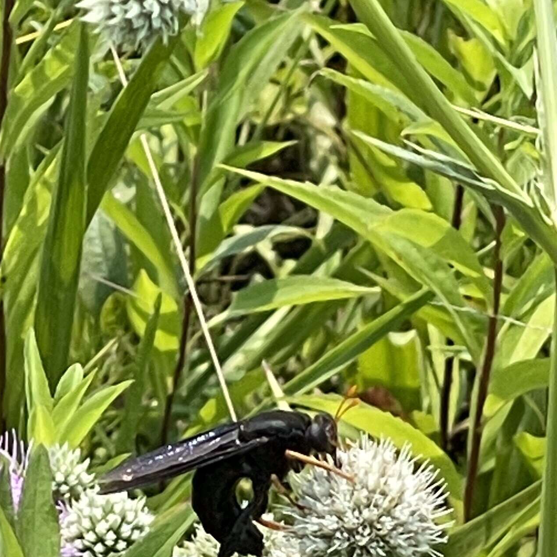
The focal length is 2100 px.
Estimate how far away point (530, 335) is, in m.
0.35
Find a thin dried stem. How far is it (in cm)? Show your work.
Location: (179, 252)
Edges: (112, 45), (235, 418)
Apparent span = sqrt((235 - 112)^2 + (418 - 45)^2) = 393 px
Physical span: about 5.9 cm
Distance from the camera = focal length * physical span / apparent span = 2100 * 5.9 / 393 = 31.5 cm
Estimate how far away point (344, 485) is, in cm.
27.2
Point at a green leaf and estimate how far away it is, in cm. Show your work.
Location: (64, 233)
Edges: (50, 383), (83, 26)
Apparent span = sqrt((83 - 50)^2 + (383 - 26)^2) = 359 px
Physical span: about 5.4 cm
Distance from the camera = focal length * physical span / apparent span = 2100 * 5.4 / 359 = 31.6 cm
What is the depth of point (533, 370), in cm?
33.2
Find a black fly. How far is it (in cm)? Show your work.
Location: (232, 464)
Edges: (103, 491), (337, 437)
Apparent span = sqrt((337 - 103)^2 + (491 - 437)^2) = 240 px
Physical span: about 3.3 cm
Distance from the camera = focal length * physical span / apparent span = 2100 * 3.3 / 240 = 28.9 cm
